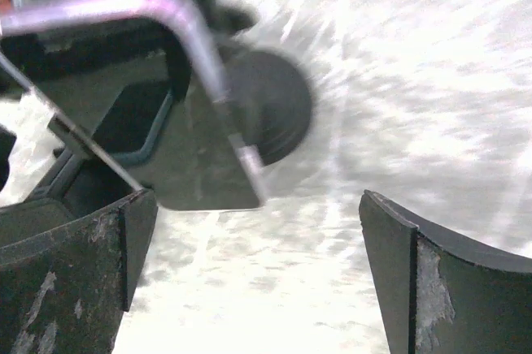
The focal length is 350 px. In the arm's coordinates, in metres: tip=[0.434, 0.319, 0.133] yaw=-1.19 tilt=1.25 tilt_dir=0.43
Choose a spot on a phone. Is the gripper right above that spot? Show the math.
Phone: at (107, 47)
Going straight down, the gripper lands at: (293, 244)
Gap right in the image ≈ -0.043 m
Gap up in the image ≈ 0.045 m
Image right, in the arm's axes = (cos(yaw), sin(yaw)) = (cos(-1.19), sin(-1.19)) = (0.372, -0.928)
Image up, in the arm's axes = (-sin(yaw), cos(yaw)) = (0.928, 0.372)
Move = gap right * image right + gap up * image up = -0.043 * (0.372, -0.928) + 0.045 * (0.928, 0.372) = (0.026, 0.057) m
Goal = tip + move = (0.434, 0.319) + (0.026, 0.057) = (0.460, 0.376) m
Length of the move = sqrt(0.026^2 + 0.057^2) = 0.063 m
Lined up (within 0.02 m)? 0.063 >= 0.02, so no
